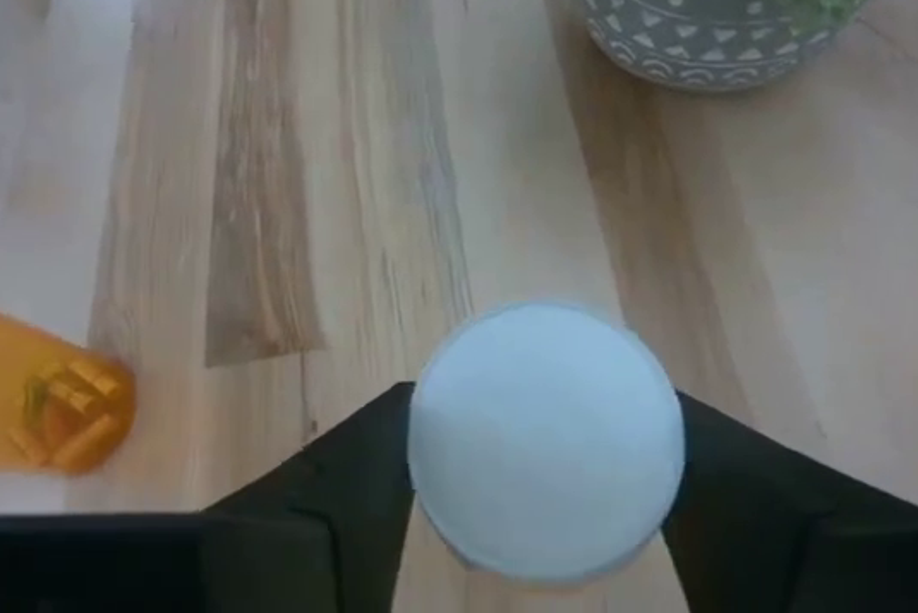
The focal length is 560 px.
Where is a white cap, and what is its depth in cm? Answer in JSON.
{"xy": [548, 416], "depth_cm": 8.7}
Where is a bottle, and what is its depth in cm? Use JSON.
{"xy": [30, 399], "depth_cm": 14.2}
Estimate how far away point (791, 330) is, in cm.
15.6
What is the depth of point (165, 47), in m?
0.23
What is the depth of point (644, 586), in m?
0.14
